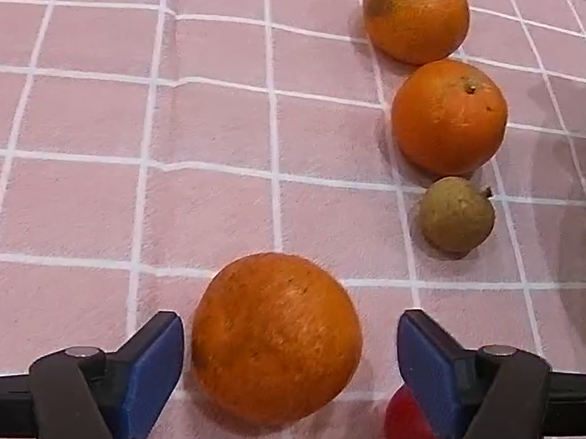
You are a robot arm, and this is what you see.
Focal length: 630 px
- Is the orange at (x=274, y=321) or the small brown fruit at (x=454, y=216) wider in reality? Answer in JSON.
- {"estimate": "orange"}
- In the photo, is the small brown fruit at (x=454, y=216) right or left of the orange at (x=274, y=321)? Answer in JSON.
- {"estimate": "right"}
- From the orange at (x=274, y=321), which vertical direction in the image leads to the small brown fruit at (x=454, y=216)? Say up or down. Answer in JSON.
- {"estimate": "up"}
